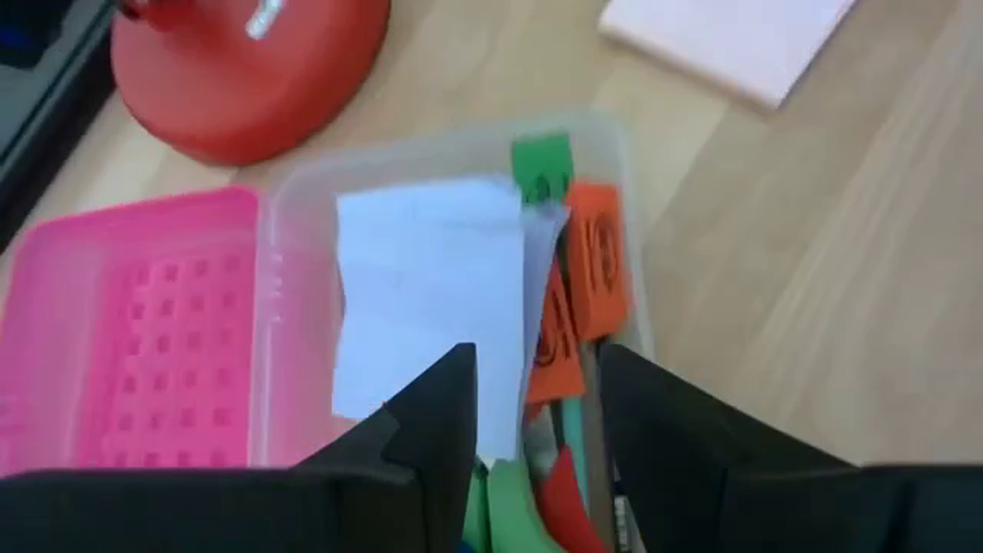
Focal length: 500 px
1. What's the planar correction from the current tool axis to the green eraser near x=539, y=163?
right by 0.4 centimetres / up by 3.6 centimetres
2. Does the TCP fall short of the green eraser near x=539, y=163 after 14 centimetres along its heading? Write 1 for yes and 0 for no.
0
